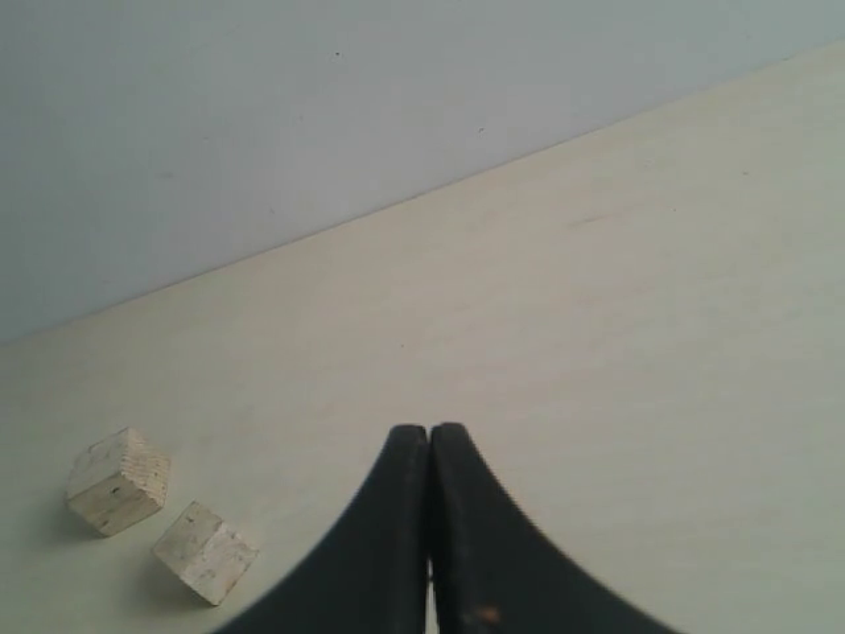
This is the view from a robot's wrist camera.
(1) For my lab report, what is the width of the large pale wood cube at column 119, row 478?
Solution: Approx. 6.9cm
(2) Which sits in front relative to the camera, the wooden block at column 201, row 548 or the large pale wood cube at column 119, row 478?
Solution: The wooden block
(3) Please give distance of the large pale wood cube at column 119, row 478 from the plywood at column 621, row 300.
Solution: Approx. 37.6cm
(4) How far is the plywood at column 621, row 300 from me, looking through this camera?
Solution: Approx. 44.1cm
